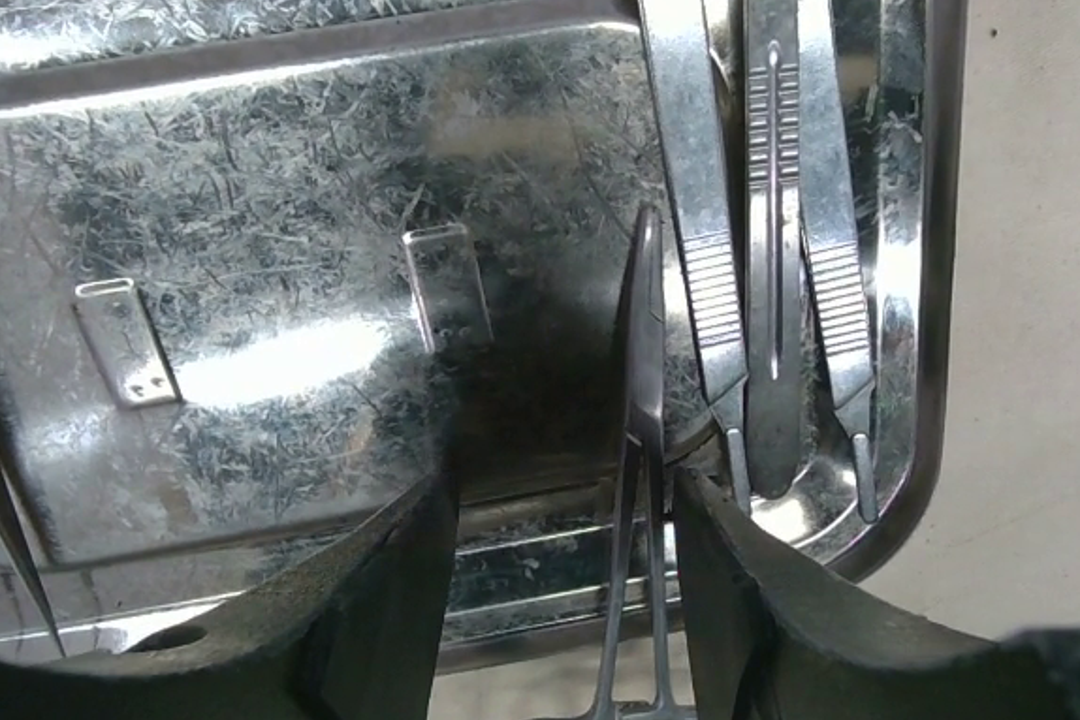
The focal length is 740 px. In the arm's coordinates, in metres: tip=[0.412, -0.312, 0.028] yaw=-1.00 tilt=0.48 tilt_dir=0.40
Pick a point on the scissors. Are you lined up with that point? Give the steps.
Scissors: at (646, 309)
Going straight down, the gripper lands at: (564, 461)
Error right in the picture ≈ 0.016 m
Error up in the picture ≈ 0.034 m
Picture right, in the arm's axes = (cos(yaw), sin(yaw)) = (cos(-1.00), sin(-1.00)) = (0.540, -0.841)
Picture up, in the arm's axes = (-sin(yaw), cos(yaw)) = (0.841, 0.540)
Move = error right × picture right + error up × picture up = 0.016 × (0.540, -0.841) + 0.034 × (0.841, 0.540) = (0.037, 0.005) m
Goal = tip + move = (0.412, -0.312) + (0.037, 0.005) = (0.449, -0.307) m
Distance to move = √(0.037² + 0.005²) = 0.037 m
Lined up (within 0.02 m)? 0.037 ≥ 0.02, so no
